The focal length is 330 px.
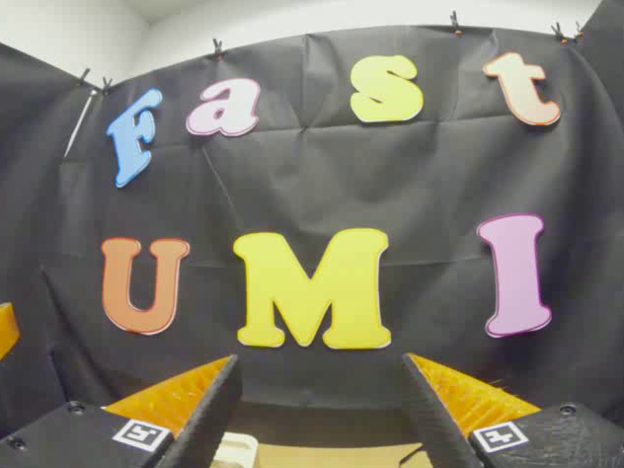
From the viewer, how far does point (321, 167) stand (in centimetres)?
75.6

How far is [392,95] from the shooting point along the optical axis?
75.9 cm

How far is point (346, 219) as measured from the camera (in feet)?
2.337

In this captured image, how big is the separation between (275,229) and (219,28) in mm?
1513

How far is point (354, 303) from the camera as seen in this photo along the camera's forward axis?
0.667 m

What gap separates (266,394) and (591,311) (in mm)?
817

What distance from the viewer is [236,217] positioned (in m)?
0.772

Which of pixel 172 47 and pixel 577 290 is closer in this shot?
pixel 577 290

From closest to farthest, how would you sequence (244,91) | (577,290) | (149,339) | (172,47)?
(577,290)
(149,339)
(244,91)
(172,47)

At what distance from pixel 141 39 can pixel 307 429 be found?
2.553 metres

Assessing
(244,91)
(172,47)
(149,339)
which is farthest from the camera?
(172,47)

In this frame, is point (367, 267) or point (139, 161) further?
point (139, 161)

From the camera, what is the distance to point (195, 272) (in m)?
0.762

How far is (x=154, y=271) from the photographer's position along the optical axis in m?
0.759

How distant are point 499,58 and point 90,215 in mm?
1312

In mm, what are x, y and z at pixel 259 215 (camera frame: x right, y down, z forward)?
(-124, -51, 761)

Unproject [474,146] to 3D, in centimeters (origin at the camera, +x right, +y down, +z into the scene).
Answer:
(38.3, -23.8, 68.0)

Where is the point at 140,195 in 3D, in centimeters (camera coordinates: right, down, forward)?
(-48.5, -12.6, 82.9)

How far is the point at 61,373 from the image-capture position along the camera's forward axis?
2.119ft

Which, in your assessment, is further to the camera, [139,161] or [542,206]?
[139,161]

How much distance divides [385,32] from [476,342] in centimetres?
100.8

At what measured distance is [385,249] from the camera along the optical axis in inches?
26.70

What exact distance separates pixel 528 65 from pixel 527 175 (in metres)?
0.436
